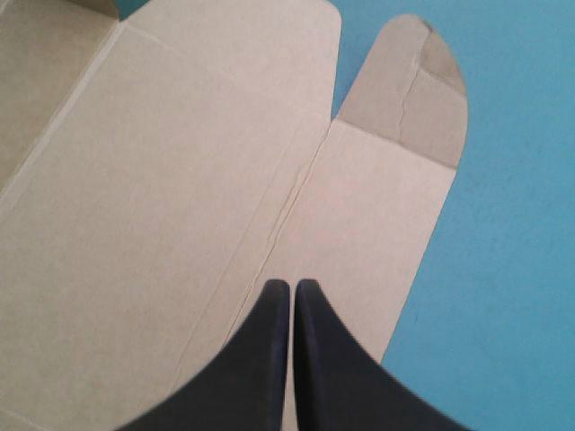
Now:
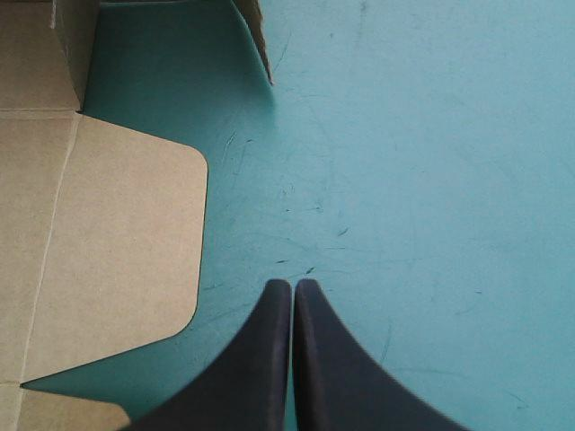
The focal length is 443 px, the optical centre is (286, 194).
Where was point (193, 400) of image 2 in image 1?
on the gripper
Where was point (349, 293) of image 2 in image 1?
out of view
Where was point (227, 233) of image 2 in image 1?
hidden
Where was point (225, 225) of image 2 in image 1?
hidden
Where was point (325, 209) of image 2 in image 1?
hidden
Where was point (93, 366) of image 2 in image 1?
out of view
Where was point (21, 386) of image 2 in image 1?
out of view
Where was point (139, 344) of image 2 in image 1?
out of view
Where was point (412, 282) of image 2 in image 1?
out of view
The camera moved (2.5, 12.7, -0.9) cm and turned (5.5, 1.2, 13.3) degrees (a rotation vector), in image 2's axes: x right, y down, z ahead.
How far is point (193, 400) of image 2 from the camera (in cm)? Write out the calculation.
Same point in image 1: it moves with the camera, so can't triangulate
Depth ≈ 6.6 cm
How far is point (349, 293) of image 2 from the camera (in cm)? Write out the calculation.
Same point in image 1: out of view, so can't triangulate
Depth ≈ 27.2 cm
